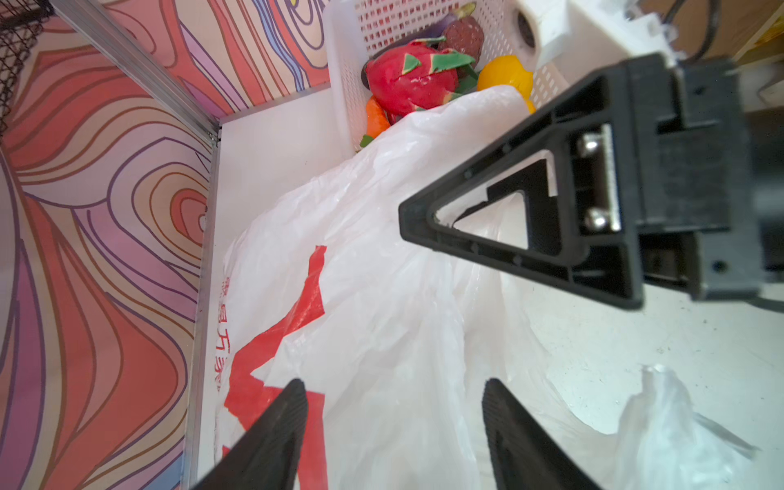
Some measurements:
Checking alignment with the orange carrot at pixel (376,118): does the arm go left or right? Confirmed: left.
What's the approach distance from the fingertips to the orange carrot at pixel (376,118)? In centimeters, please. I'd say 35 centimeters.
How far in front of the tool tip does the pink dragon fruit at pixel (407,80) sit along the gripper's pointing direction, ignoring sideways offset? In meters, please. 0.34 meters from the fingertips.
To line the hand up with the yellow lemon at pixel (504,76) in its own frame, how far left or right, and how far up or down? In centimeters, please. The alignment correction needed for the yellow lemon at pixel (504,76) in gripper coordinates is 13 centimeters to the right and 10 centimeters up.
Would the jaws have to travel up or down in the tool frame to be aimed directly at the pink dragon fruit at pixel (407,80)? For pointing at the pink dragon fruit at pixel (407,80), the required vertical shift in the gripper frame is up.
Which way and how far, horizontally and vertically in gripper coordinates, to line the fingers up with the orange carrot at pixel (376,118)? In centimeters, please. The alignment correction needed for the orange carrot at pixel (376,118) in the gripper's frame is 2 centimeters to the left and 6 centimeters up.
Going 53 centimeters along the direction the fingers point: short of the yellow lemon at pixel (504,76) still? No
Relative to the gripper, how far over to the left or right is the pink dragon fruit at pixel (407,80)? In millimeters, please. 22 millimeters to the right.
